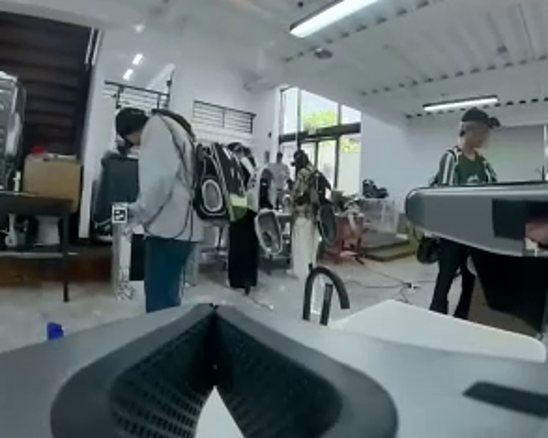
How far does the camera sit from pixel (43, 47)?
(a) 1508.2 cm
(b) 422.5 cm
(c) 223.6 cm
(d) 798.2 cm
c
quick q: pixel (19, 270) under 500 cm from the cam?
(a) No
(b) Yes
b
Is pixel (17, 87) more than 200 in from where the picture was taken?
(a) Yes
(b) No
b
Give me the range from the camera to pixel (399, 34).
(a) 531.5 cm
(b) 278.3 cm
b
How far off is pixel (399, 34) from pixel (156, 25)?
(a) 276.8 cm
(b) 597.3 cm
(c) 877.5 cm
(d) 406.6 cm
a
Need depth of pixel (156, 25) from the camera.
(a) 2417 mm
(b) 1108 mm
a
